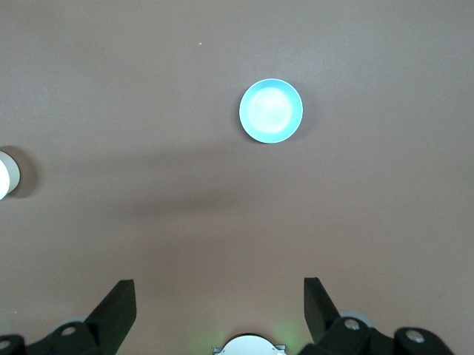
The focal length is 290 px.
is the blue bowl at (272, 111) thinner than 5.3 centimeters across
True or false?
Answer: False.
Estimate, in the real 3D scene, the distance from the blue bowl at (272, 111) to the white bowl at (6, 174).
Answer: 56.0 centimeters.
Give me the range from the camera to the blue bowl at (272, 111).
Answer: 57.8 centimeters.
